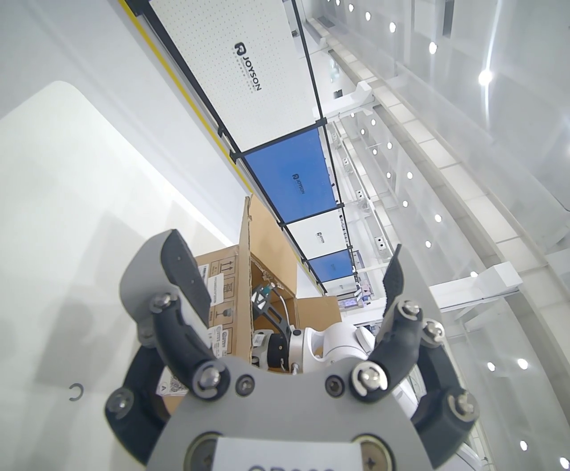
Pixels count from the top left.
the surface at (x=386, y=208) depth (from camera): 23.4 ft
closer one (the surface at (x=354, y=224), the surface at (x=135, y=22)): The surface at (x=135, y=22)
the surface at (x=372, y=82) depth from viewpoint: 21.7 ft
line length the surface at (x=135, y=22) to the surface at (x=274, y=33): 3.5 ft
farther from lens, the surface at (x=274, y=33) or the surface at (x=422, y=39): The surface at (x=422, y=39)
